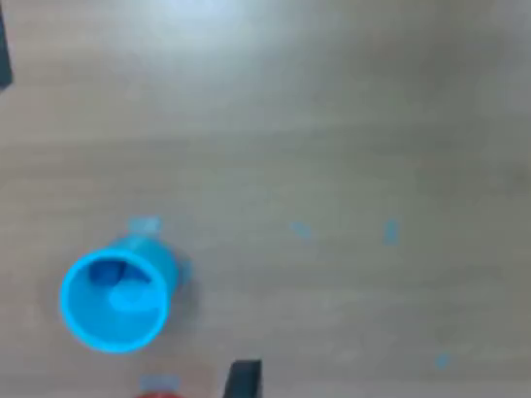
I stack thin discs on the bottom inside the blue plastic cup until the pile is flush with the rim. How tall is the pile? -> 7.1 cm
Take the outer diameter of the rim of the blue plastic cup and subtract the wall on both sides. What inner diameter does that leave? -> 9.0 cm
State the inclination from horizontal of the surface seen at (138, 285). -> 1°
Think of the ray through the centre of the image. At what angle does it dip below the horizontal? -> 73°
